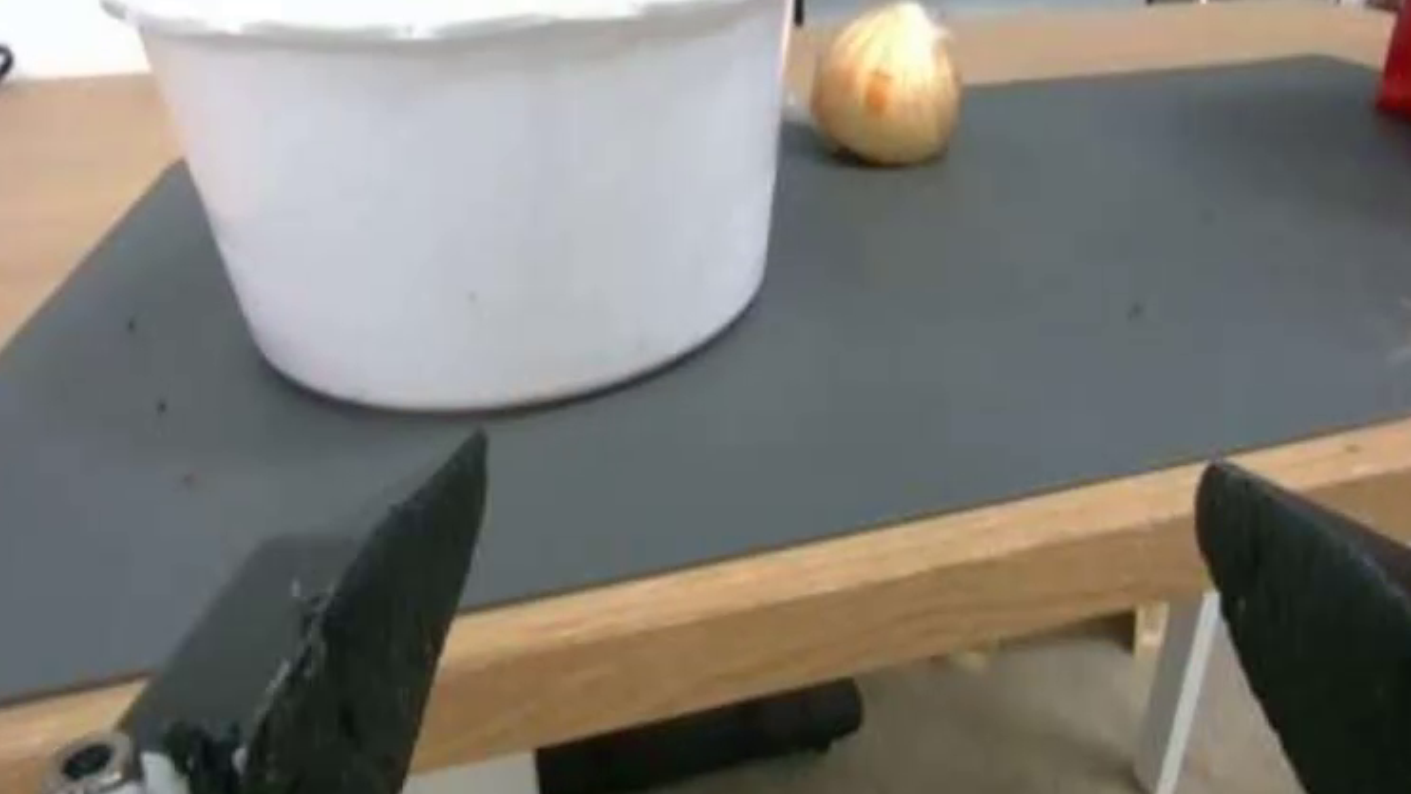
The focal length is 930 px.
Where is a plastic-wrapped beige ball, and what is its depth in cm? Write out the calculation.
Position in the image: (884, 88)
Edge pixels: (815, 82), (959, 82)
Apparent span = 959 - 815 = 144 px
Real span ≈ 7.4 cm
Depth = focal length · real span / apparent span = 930 · 7.4 / 144 = 47.8 cm
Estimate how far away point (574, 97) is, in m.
0.25
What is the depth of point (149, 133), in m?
0.57
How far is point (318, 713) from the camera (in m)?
0.09
